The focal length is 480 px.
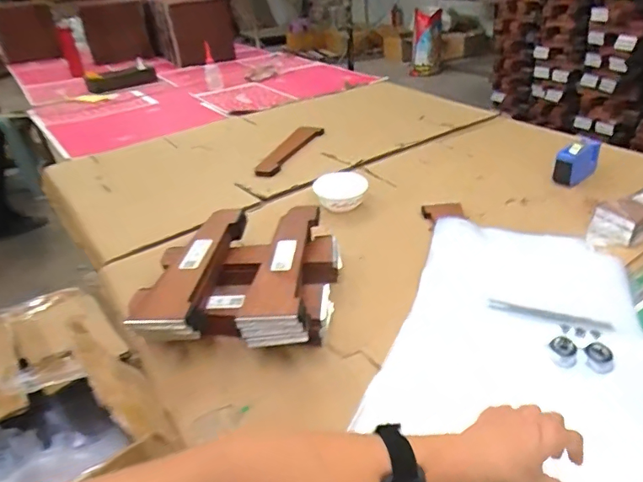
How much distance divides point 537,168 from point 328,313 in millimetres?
657

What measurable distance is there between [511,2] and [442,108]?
0.918 m

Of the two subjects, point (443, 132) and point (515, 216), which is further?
point (443, 132)

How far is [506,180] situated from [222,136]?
0.847 metres

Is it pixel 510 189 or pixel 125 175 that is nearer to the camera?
pixel 510 189

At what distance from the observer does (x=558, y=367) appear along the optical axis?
23.86 inches

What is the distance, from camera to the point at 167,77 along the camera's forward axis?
2209 mm

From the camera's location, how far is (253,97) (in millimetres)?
1808

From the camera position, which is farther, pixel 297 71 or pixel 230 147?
pixel 297 71

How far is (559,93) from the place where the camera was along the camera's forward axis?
6.330 feet

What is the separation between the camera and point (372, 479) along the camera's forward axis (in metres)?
0.347

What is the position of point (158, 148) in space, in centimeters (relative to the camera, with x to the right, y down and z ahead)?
(-43.6, -25.0, 134.4)

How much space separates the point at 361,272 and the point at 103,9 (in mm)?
2123

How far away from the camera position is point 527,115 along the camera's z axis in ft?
6.884

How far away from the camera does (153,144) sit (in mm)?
1372

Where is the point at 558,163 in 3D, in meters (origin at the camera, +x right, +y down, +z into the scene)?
(0.516, -0.168, 1.007)

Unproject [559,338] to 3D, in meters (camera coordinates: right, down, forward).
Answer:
(0.332, 0.136, 0.645)

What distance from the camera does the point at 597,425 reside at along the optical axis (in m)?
0.532

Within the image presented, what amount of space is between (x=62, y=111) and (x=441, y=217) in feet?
4.772

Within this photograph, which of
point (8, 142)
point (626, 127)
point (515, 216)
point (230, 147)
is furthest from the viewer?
point (8, 142)

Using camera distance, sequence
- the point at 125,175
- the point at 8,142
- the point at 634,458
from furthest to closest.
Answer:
the point at 8,142 > the point at 125,175 > the point at 634,458

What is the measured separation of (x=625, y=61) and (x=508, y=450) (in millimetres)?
1733

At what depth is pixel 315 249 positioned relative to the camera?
81.3cm
